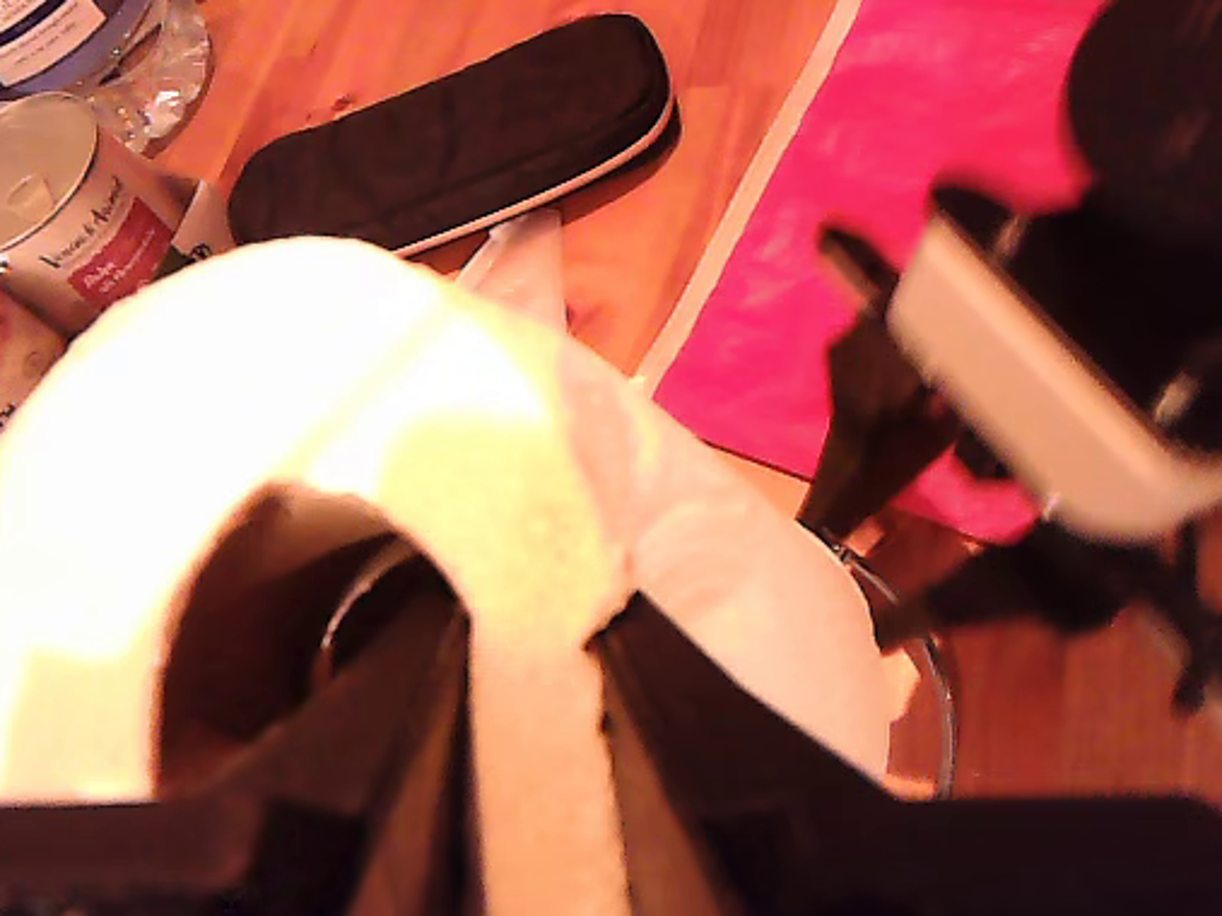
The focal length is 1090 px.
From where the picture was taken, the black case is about 55cm away.
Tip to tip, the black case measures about 23cm.
